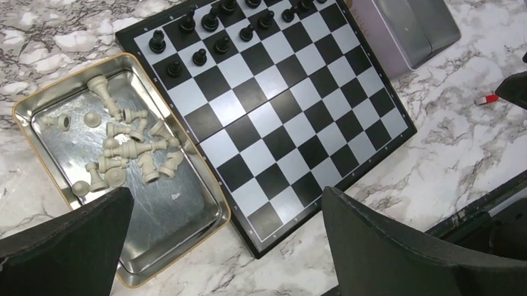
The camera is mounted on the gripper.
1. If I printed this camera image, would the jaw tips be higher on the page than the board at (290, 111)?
No.
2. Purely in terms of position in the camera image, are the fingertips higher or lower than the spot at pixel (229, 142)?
Lower.
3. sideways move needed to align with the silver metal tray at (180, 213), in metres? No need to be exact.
0.06 m left.
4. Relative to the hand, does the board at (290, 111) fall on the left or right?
Right.
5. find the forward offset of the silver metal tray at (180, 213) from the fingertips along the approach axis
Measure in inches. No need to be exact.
4 in.
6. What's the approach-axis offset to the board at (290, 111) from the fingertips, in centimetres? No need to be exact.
20 cm.
